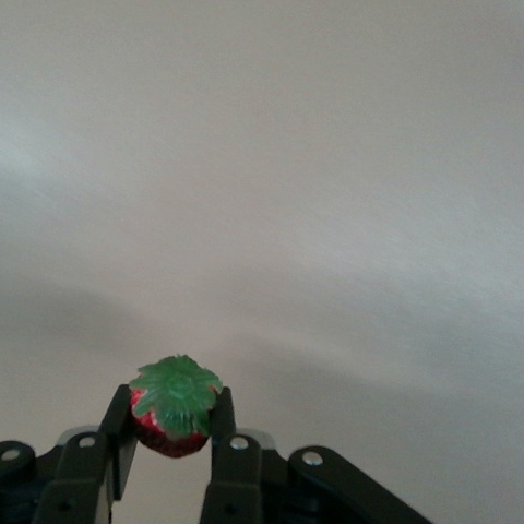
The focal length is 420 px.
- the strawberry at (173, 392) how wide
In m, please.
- 0.028m.
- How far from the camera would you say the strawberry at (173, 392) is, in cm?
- 13.7cm.
